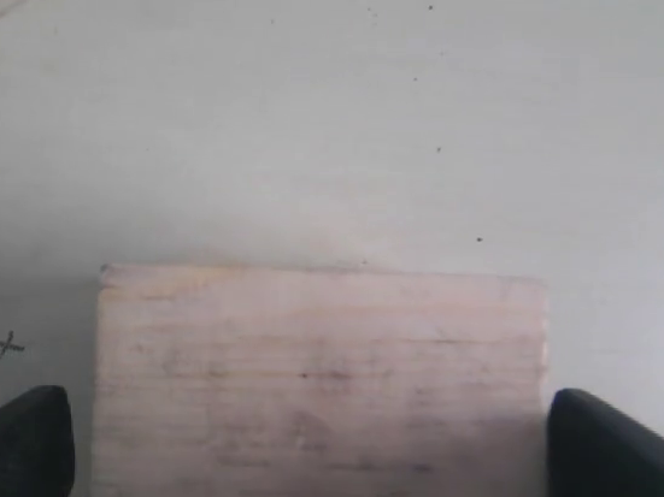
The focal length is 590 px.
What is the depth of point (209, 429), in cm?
10.4
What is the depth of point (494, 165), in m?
0.192
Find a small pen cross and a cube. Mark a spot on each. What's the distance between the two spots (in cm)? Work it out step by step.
Small pen cross: pixel (7, 347), depth ~ 17.7 cm
Cube: pixel (322, 410), depth ~ 10.5 cm
Offset in the image plane ~ 9.1 cm
Depth offset = 17.7 - 10.5 = 7.2 cm
Distance = sqrt(offset in the image plane**2 + depth offset**2) = sqrt(9.1**2 + 7.2**2) = 11.6 cm
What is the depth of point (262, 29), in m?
0.187
